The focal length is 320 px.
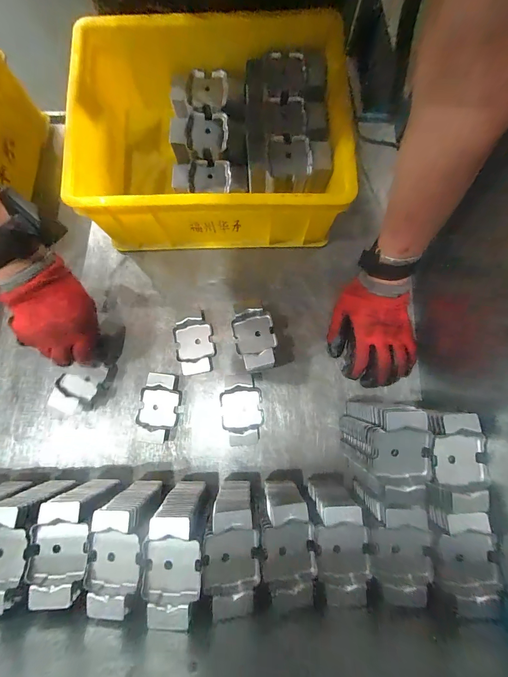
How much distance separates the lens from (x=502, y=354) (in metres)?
0.297

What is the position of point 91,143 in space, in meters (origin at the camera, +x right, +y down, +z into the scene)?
(-0.207, -0.248, 0.405)

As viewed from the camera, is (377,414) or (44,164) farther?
(44,164)

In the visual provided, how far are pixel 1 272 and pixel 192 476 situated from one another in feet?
1.079

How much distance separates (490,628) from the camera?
0.920 feet

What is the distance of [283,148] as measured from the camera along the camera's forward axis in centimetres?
40.2

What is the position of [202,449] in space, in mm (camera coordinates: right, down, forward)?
(-69, 150, 430)

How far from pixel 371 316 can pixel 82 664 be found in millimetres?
464

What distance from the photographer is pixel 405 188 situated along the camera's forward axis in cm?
32.4

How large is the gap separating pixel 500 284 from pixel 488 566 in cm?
27.2

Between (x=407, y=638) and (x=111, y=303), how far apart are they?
0.510 meters

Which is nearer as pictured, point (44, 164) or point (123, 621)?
point (123, 621)

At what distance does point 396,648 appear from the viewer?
11.23 inches

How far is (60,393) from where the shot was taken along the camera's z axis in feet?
1.345

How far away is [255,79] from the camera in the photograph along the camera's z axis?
425 millimetres

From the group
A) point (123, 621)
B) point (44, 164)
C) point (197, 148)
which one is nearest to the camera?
point (123, 621)

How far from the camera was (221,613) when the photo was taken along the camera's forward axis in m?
0.294

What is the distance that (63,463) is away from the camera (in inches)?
16.90

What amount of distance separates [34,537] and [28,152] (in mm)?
519

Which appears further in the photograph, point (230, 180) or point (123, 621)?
point (230, 180)

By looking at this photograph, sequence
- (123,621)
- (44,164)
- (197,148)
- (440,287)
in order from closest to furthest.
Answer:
1. (123,621)
2. (440,287)
3. (197,148)
4. (44,164)

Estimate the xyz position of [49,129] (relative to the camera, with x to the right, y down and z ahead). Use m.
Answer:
(-0.325, -0.332, 0.505)

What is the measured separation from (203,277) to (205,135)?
7.73 inches
